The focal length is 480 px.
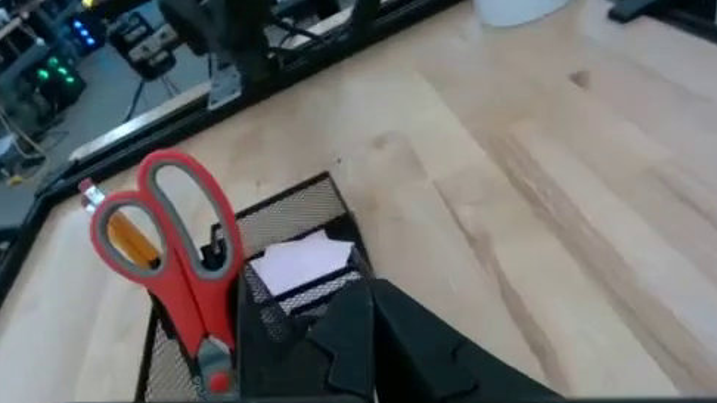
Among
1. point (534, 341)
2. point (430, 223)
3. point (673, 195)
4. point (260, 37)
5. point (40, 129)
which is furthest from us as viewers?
point (40, 129)

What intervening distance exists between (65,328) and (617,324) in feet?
1.485

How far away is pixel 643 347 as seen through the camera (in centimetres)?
24.2

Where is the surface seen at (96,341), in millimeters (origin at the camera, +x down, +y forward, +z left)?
(123, 399, 231)

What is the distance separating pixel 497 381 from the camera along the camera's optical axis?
2.45 inches

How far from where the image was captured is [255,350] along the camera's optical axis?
0.745 ft

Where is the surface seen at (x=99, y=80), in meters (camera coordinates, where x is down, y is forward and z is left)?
(-1.100, 4.167, 2.353)

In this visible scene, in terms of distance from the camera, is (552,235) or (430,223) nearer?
(552,235)

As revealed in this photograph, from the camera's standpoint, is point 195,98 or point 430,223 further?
point 195,98

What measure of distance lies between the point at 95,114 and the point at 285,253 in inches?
150.28

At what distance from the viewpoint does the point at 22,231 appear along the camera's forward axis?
59.3 centimetres

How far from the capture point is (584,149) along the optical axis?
353 millimetres

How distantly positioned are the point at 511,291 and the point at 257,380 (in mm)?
159

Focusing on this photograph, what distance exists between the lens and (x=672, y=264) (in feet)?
0.878

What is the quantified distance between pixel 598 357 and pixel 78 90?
4764 millimetres

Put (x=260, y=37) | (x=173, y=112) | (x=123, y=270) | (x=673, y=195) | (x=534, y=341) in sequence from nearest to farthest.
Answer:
1. (x=123, y=270)
2. (x=534, y=341)
3. (x=673, y=195)
4. (x=260, y=37)
5. (x=173, y=112)

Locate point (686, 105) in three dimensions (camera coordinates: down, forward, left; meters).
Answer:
(-0.066, 0.347, -0.225)

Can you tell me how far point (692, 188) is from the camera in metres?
0.298

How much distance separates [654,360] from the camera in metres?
0.236

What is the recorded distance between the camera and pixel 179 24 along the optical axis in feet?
1.284

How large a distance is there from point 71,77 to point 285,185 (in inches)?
178.82

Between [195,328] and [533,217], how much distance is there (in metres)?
0.224

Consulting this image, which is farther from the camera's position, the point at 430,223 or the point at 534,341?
the point at 430,223
